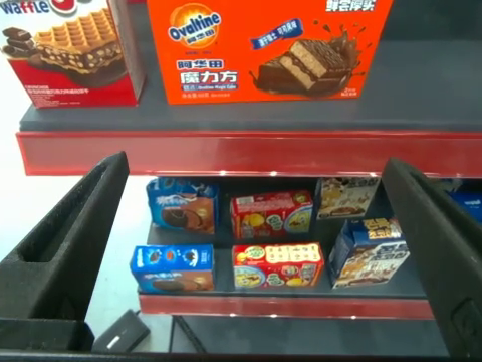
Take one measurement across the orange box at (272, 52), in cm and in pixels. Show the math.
Actual size: about 16.8 cm
Edges: (158, 52), (374, 52)
Size in pixels = 374 - 158 = 216 px
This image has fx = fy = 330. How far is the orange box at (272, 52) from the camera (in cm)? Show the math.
Distance = focal length * actual size / size in pixels = 330 * 16.8 / 216 = 25.7 cm
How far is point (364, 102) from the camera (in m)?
0.283
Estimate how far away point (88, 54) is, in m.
0.259
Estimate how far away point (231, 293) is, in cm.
57.9
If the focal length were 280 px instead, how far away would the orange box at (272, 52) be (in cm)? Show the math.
Distance = focal length * actual size / size in pixels = 280 * 16.8 / 216 = 21.8 cm
